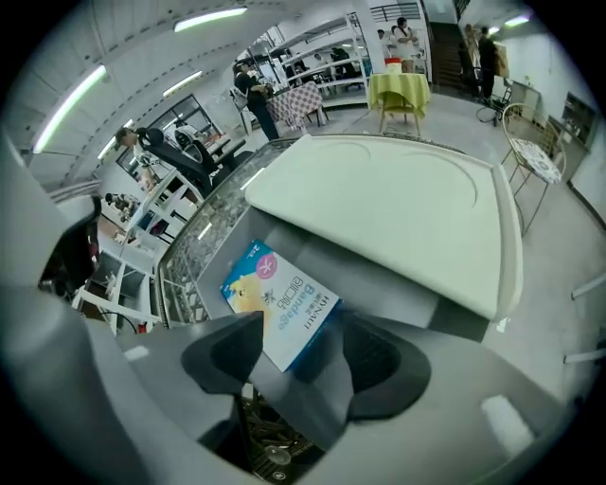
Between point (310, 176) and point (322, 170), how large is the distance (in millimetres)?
14

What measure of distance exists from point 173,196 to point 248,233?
5.402ft

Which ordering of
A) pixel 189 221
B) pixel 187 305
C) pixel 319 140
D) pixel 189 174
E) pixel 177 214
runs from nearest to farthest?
pixel 319 140 → pixel 187 305 → pixel 189 221 → pixel 189 174 → pixel 177 214

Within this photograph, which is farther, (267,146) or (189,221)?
(267,146)

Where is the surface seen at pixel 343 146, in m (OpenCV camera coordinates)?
(0.046, -0.112, 0.146)

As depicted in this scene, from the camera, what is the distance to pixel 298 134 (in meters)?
2.217

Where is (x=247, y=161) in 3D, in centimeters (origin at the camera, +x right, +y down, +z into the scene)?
(-20.1, -29.0, 45.3)

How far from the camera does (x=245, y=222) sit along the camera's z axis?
0.568 ft

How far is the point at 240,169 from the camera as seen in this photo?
0.444m

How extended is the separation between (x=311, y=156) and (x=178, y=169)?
1.040m

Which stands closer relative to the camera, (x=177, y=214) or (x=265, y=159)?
(x=265, y=159)

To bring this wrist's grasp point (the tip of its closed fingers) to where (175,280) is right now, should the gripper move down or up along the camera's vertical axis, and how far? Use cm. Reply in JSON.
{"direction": "down", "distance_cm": 4.7}

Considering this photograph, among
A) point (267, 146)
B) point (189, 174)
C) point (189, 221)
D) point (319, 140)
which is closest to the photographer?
point (319, 140)

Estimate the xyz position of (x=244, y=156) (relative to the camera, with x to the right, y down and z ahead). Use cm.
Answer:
(-49.3, -71.5, 104.0)

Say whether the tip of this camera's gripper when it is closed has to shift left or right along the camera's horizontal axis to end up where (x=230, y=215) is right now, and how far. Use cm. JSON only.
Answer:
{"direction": "left", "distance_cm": 17.6}

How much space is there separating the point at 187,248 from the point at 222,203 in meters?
0.164

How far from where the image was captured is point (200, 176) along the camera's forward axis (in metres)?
0.821

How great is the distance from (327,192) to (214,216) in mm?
361

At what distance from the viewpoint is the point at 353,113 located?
2065mm

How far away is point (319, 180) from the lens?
0.426 feet

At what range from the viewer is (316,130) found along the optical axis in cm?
206.9

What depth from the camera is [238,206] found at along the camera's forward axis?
338 mm

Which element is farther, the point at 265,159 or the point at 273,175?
the point at 265,159

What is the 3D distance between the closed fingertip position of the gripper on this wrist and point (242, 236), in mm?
118

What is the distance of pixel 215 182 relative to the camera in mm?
1033

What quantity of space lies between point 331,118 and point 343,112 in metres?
0.417

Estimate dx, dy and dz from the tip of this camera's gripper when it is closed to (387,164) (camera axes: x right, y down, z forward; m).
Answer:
(0.084, -0.124, 0.004)
